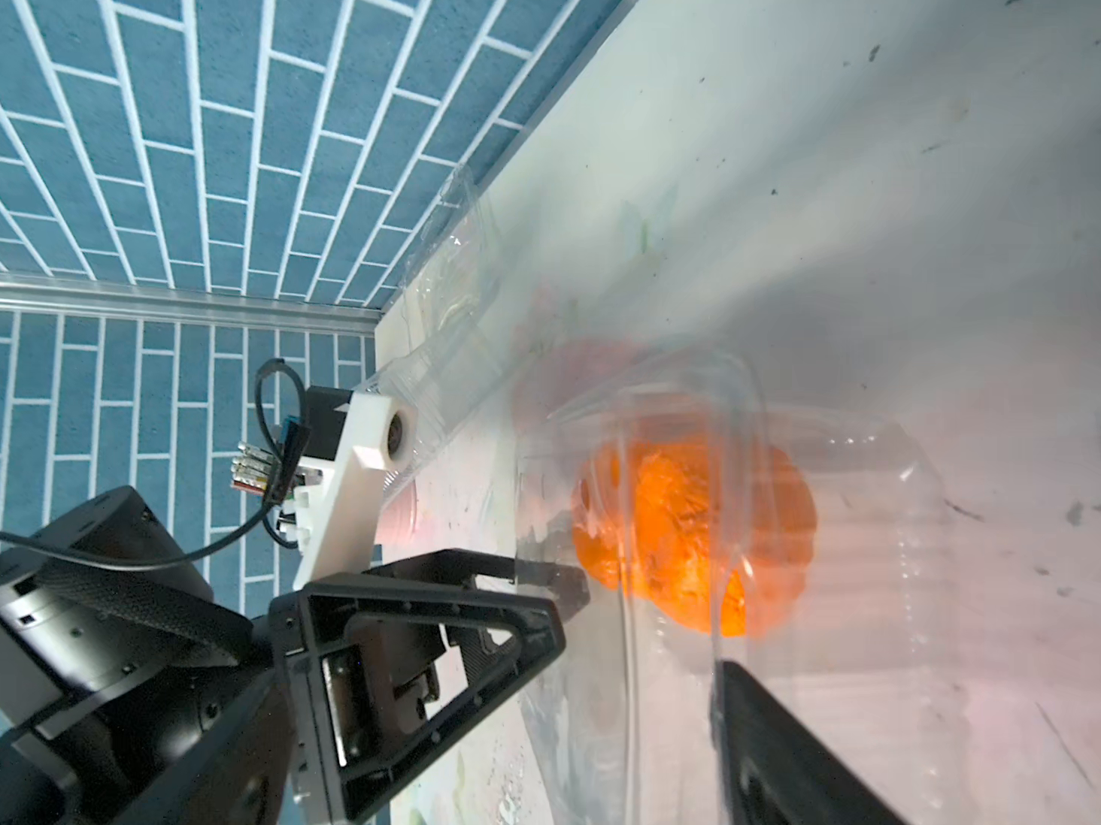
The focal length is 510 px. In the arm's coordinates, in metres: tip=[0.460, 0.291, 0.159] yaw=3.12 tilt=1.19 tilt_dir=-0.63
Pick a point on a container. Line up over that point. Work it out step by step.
Container: at (842, 572)
Where the gripper would land: (905, 595)
Gap right in the picture ≈ -0.018 m
Gap up in the picture ≈ 0.004 m
Picture right, in the arm's axes = (cos(yaw), sin(yaw)) = (cos(3.12), sin(3.12)) = (-1.000, 0.022)
Picture up, in the arm's axes = (-sin(yaw), cos(yaw)) = (-0.022, -1.000)
Move = gap right × picture right + gap up × picture up = -0.018 × (-1.000, 0.022) + 0.004 × (-0.022, -1.000) = (0.018, -0.004) m
Target = tip + move = (0.460, 0.291) + (0.018, -0.004) = (0.478, 0.287) m
Distance to move = √(0.018² + (-0.004)²) = 0.018 m
Already lined up (within 0.02 m)? 0.018 < 0.02, so yes
